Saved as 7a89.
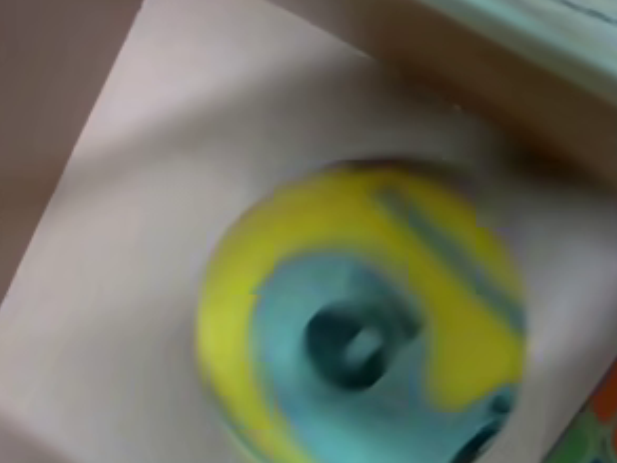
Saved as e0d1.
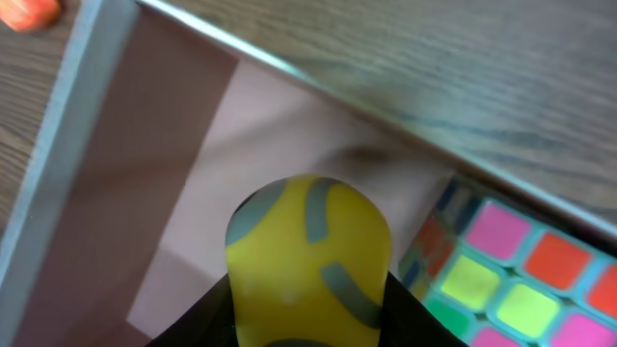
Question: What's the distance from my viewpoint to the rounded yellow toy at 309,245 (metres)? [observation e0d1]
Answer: About 0.077 m from the camera.

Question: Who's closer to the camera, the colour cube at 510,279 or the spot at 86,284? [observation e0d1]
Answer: The colour cube at 510,279 is nearer the lens.

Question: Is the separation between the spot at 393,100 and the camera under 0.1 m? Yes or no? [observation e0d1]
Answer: no

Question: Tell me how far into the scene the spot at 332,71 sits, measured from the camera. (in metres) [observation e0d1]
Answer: Approximately 0.167 m.

